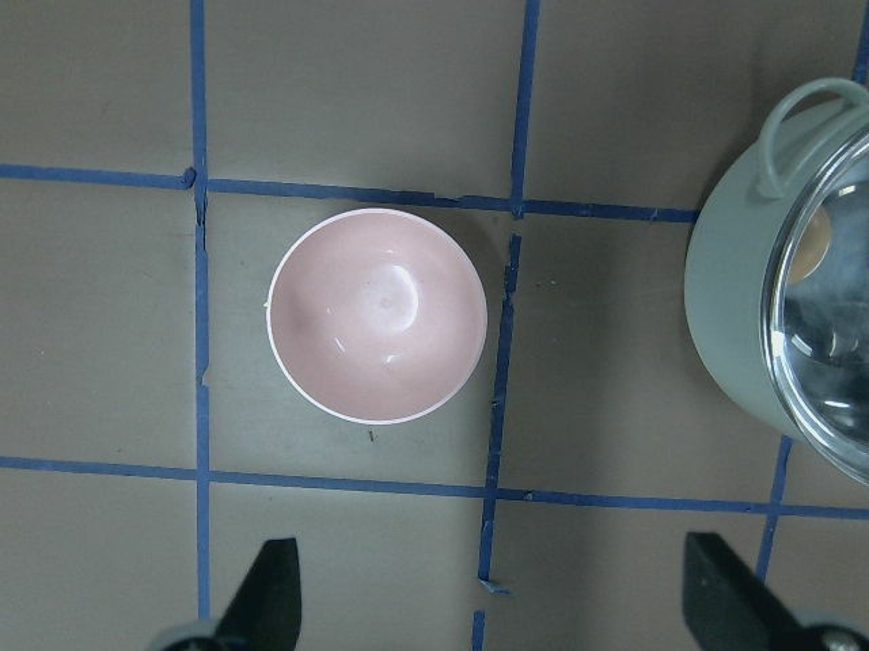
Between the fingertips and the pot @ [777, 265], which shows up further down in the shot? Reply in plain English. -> The fingertips are further down in the shot.
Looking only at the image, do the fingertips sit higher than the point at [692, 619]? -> Yes.
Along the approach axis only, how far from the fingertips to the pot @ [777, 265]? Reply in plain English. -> In the pointing direction, the distance still to close between the jaws and the pot @ [777, 265] is 20.3 centimetres.
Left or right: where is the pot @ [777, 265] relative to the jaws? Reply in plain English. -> The lateral correction needed for the pot @ [777, 265] is to the right.
